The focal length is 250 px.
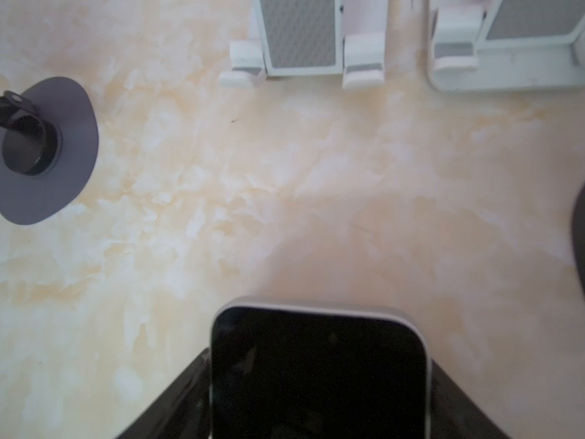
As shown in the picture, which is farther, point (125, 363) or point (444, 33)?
point (125, 363)

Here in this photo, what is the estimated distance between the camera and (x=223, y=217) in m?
0.124

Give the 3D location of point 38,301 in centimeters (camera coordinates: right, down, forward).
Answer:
(-14.0, 4.3, 14.7)

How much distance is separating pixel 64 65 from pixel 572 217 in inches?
10.92

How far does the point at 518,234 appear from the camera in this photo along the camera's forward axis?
3.56 inches

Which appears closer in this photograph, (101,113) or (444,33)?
(444,33)

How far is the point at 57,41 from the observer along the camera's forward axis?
170mm

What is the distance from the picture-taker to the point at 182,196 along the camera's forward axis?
132mm

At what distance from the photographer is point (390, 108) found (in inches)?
4.31

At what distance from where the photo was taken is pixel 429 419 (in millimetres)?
74

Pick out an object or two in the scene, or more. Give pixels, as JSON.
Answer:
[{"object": "silver-edged phone", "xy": [318, 372]}]

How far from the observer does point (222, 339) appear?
8.8cm

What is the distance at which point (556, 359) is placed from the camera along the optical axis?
8.2 cm

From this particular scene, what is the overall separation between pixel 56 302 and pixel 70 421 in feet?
0.185

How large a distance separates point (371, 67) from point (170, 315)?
0.454 feet

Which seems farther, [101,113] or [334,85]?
[101,113]

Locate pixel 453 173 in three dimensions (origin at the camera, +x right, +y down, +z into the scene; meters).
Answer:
(0.068, -0.018, 0.099)
